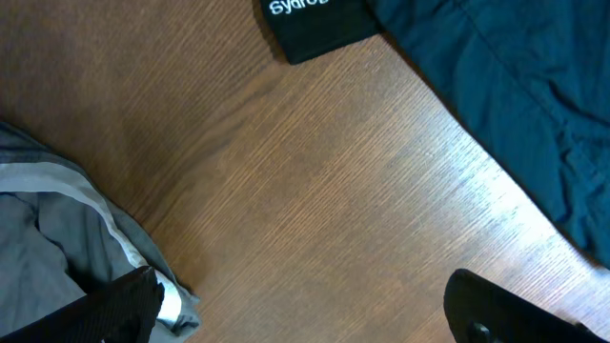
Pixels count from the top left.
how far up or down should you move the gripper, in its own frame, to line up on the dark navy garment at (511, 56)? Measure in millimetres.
The gripper should go 55 millimetres up.

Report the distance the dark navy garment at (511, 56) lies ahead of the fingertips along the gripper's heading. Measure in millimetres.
155 millimetres ahead.

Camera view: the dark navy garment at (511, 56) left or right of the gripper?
That's right.

